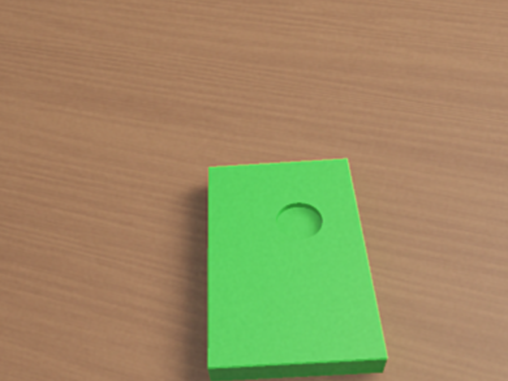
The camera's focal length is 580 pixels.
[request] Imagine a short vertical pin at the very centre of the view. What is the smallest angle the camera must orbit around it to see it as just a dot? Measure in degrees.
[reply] 41 deg
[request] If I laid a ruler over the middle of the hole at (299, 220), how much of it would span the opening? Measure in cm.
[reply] 2.2 cm
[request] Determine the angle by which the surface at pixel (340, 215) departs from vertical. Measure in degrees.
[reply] 90 deg
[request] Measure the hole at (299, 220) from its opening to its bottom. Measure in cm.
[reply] 0.4 cm
